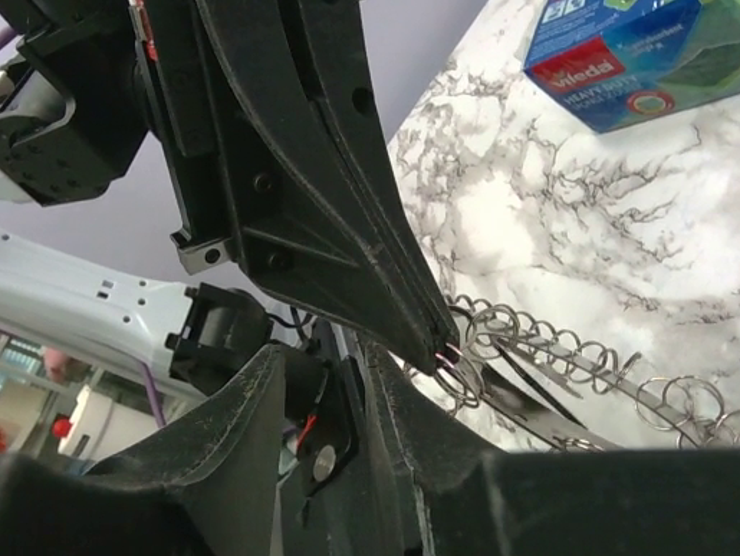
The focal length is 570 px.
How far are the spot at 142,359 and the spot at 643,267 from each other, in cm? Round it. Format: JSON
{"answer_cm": 37}
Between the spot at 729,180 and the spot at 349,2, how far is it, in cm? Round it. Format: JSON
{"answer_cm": 22}
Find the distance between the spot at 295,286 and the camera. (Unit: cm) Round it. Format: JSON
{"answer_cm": 20}
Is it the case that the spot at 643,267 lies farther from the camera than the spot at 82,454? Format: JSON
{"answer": false}
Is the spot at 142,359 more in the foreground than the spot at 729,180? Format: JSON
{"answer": false}
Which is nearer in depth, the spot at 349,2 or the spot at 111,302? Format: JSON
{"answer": "spot at 349,2"}
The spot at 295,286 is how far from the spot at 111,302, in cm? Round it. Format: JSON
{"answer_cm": 30}
